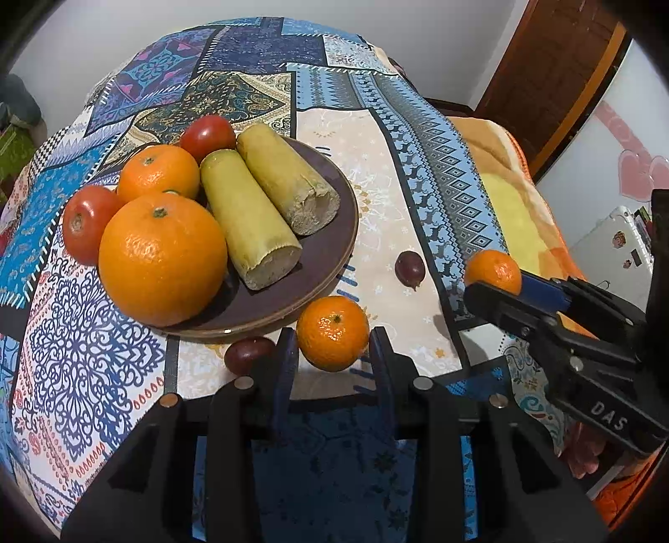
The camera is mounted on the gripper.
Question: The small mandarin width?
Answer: 3.6 centimetres

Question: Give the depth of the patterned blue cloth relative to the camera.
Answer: 24.0 centimetres

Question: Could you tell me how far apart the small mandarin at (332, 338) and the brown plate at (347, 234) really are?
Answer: 7.4 centimetres

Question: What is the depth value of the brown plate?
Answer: 16.3 centimetres

